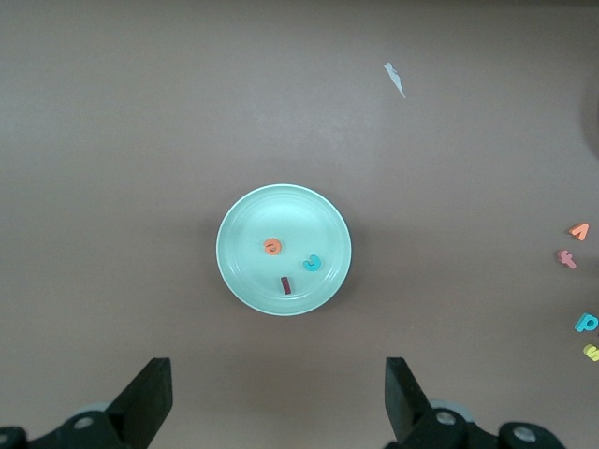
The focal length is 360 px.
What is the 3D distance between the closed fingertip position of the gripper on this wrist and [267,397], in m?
0.485

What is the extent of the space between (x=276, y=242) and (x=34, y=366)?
455 mm

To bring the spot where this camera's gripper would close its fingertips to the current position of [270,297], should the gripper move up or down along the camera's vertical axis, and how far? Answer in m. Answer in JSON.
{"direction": "down", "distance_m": 0.044}

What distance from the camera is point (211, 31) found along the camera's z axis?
0.505m

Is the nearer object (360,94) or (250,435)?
(360,94)

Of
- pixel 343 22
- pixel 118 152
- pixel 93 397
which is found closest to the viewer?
pixel 343 22

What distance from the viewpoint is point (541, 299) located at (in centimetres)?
56.3

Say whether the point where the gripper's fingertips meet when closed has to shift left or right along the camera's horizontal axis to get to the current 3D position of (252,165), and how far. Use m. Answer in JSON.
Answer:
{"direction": "left", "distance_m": 0.064}

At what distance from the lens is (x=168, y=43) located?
1.668 ft

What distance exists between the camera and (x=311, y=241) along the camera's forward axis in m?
0.548

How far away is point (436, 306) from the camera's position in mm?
567

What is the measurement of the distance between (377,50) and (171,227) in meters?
0.396

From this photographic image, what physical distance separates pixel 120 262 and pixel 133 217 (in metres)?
0.075

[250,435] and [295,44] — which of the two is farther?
[250,435]

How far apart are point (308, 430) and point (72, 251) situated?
48.0 cm

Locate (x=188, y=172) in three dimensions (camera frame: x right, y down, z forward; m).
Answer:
(-0.169, -0.083, 0.538)

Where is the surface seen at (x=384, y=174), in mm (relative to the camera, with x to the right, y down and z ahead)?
(121, -80, 535)

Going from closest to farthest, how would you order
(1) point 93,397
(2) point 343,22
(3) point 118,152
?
1. (2) point 343,22
2. (3) point 118,152
3. (1) point 93,397

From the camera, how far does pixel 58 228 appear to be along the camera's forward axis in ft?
1.820

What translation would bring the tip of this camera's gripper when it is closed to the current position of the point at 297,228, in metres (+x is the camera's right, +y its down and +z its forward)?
(0.003, -0.062, 0.381)

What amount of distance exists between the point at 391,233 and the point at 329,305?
0.147 meters

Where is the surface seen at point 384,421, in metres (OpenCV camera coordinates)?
(0.137, 0.322, 0.601)

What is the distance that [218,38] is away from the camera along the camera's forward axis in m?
0.506

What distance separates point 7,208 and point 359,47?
0.578m

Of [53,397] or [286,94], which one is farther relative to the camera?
[53,397]

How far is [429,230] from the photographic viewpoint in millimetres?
547

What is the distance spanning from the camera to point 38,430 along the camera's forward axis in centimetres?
61.2
